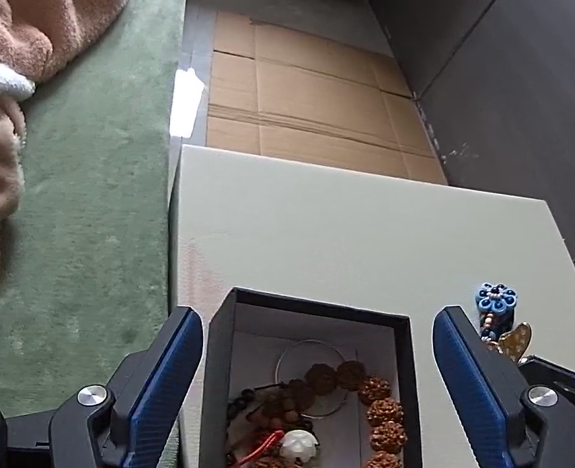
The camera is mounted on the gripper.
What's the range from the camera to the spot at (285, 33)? approximately 1244 millimetres
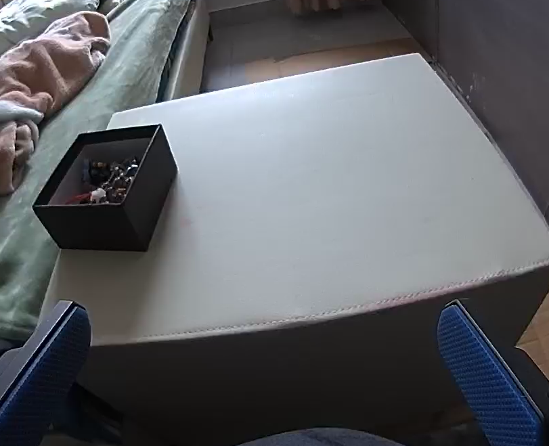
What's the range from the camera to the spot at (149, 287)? approximately 330 millimetres
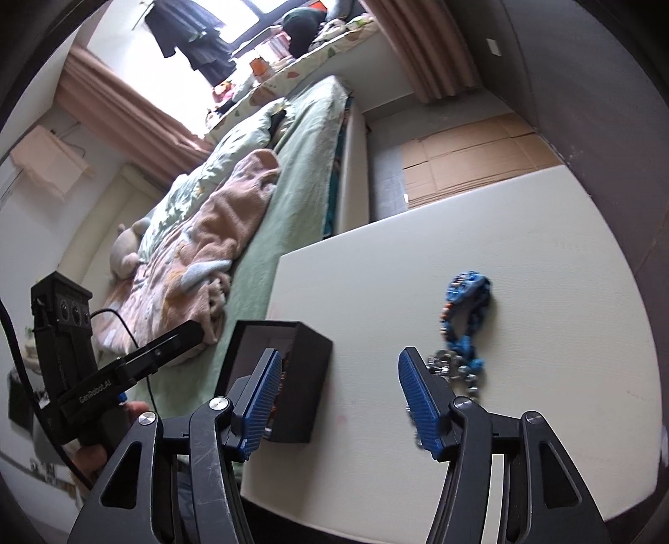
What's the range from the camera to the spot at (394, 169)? approximately 1087 millimetres
